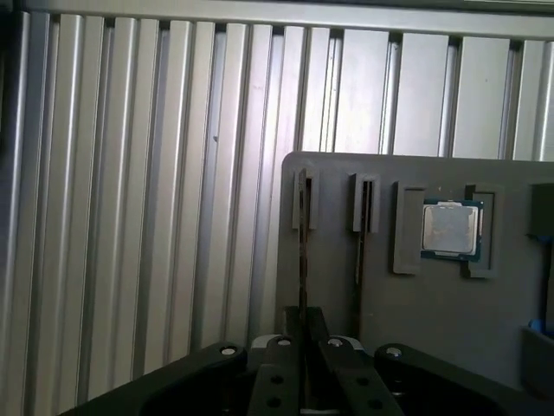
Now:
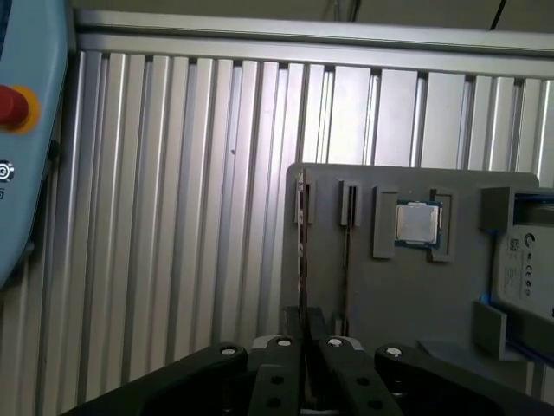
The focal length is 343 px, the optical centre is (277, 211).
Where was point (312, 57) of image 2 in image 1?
[314, 18]
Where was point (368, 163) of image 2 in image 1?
[385, 152]
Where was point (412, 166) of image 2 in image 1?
[442, 156]
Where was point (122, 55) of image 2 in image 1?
[76, 17]
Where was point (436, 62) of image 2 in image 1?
[472, 24]
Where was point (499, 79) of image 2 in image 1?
[553, 44]
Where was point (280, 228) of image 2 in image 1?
[275, 234]
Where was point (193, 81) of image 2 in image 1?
[166, 51]
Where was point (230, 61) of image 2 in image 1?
[211, 25]
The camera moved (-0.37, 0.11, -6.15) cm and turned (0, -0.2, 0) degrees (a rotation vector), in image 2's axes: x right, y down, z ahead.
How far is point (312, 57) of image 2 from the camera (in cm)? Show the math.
In image 1: (314, 18)
Lens distortion: small
Corrected for the turn = (314, 18) rotated by (0, 0.2, 0) degrees = (315, 18)
Shift in y = 18 − 57 = -39 px
Pixels from centre = 18 − 211 = -193 px
Depth = (focal length × move down − pixels from centre × move ahead) ÷ shift = (343 × 0.11 − (-193) × (-6.15)) ÷ (-39) = (37.73 − 1186.95) ÷ (-39) = -1149.22 ÷ (-39) = 29.5 cm
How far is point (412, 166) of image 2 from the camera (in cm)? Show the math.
In image 1: (442, 156)
Lens distortion: small
Corrected for the turn = (442, 156) rotated by (0, 0.2, 0) degrees = (443, 156)
Shift in x = 443 − 412 = 31 px
Pixels from centre = 443 − 277 = 166 px
Depth = (focal length × move right − pixels from centre × move ahead) ÷ shift = (343 × (-0.37) − 166 × (-6.15)) ÷ 31 = (-126.91 − (-1020.9)) ÷ 31 = 893.99 ÷ 31 = 28.8 cm
